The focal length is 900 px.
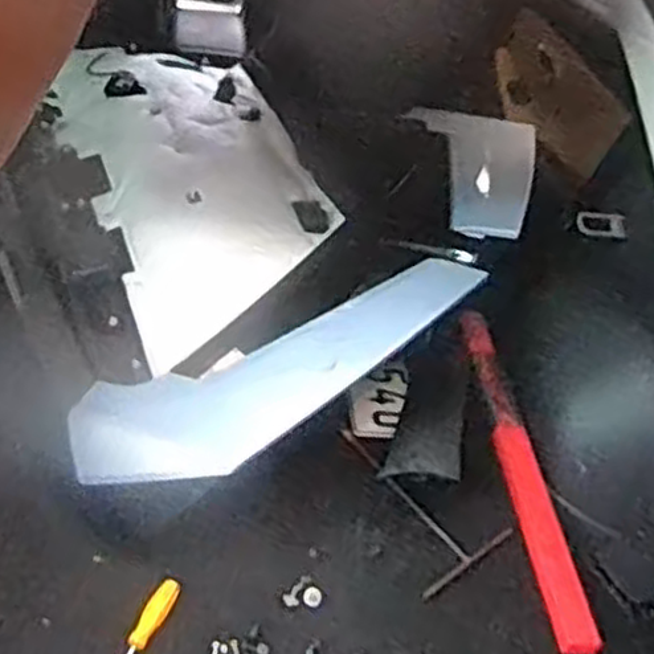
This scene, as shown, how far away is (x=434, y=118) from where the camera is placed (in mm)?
1648

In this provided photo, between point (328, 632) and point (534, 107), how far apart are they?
3.839 feet

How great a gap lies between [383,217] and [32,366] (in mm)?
585

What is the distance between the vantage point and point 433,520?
124.2 cm

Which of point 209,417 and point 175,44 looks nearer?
point 209,417

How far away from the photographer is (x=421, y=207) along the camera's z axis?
56.19 inches

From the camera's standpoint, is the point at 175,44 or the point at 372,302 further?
the point at 175,44

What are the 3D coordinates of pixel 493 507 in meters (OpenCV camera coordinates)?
(0.222, 0.241, 1.269)

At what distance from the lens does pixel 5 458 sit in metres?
1.10

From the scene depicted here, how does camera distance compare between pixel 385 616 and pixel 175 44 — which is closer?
pixel 385 616

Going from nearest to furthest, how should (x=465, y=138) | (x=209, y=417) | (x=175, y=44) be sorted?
(x=209, y=417) → (x=465, y=138) → (x=175, y=44)

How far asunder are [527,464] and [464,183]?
0.44m

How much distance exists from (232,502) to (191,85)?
920 millimetres

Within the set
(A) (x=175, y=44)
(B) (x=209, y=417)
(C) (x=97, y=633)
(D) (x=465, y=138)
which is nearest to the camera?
(C) (x=97, y=633)

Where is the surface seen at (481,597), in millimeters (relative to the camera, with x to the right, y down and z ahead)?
(189, 333, 1177)

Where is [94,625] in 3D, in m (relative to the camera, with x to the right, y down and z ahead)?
(-0.267, 0.340, 1.052)

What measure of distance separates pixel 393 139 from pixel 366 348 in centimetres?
57.1

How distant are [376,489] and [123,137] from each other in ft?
2.57

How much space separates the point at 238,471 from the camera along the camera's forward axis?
112.1cm

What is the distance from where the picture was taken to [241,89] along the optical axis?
5.814 feet

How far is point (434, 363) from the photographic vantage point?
4.641ft

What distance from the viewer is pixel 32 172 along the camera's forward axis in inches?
58.34

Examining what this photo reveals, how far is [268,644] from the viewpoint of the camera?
1.08m
